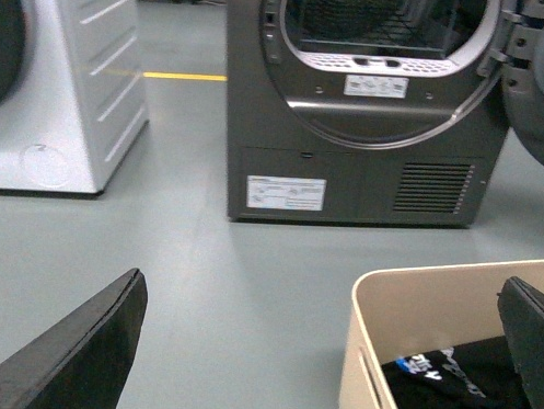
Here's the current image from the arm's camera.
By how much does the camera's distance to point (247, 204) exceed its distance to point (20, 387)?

97.7 centimeters more distance.

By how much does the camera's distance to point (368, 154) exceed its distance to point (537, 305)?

87.9 centimeters more distance.

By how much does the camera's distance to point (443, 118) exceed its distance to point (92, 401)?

85.8 centimeters more distance.

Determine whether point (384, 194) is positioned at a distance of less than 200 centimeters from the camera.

Yes

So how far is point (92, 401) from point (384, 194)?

It comes to 99.3 centimeters.

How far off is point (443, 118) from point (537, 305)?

About 93.2 centimeters, straight-line.

